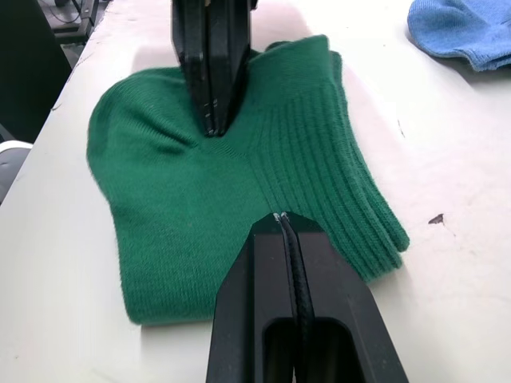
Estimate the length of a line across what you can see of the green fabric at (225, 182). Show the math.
True size ≈ 8.8 cm
Edge pixels: (111, 210), (358, 151)
Size in pixels = √((358 - 111)² + (210 - 151)²) = 254 px
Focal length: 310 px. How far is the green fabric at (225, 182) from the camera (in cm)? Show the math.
Depth = focal length · true size / size in pixels = 310 · 8.8 / 254 = 10.7 cm
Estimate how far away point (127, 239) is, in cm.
9.7
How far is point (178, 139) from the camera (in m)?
0.126
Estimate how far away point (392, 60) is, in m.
0.159
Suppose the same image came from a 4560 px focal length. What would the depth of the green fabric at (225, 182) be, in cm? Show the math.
Depth = focal length · true size / size in pixels = 4560 · 8.8 / 254 = 158.0 cm
